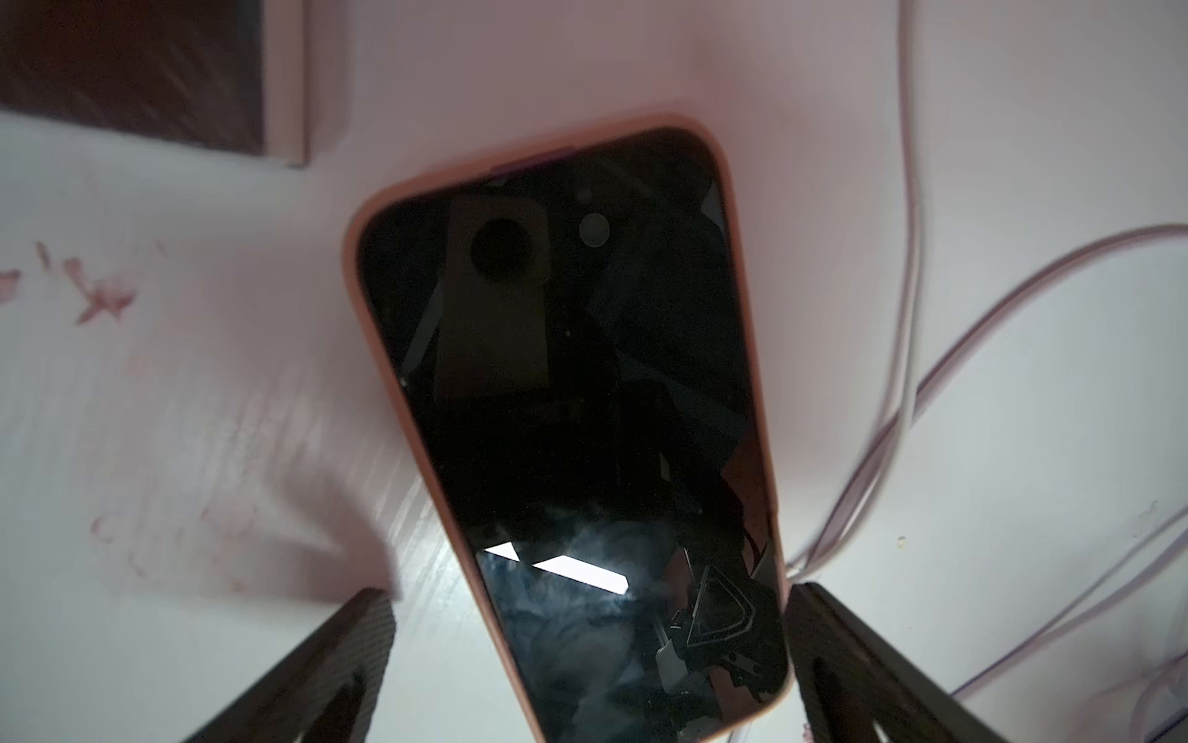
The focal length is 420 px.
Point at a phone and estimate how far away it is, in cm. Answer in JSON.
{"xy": [546, 272], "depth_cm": 8.7}
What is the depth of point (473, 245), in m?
0.084
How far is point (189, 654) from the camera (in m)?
0.094
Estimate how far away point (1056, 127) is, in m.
0.110
